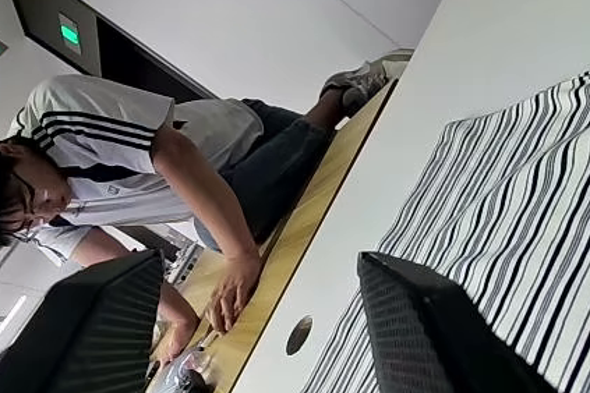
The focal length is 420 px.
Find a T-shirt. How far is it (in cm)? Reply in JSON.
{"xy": [94, 124], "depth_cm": 86.3}
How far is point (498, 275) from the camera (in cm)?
25.0
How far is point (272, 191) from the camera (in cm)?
90.6
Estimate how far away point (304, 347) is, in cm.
43.9
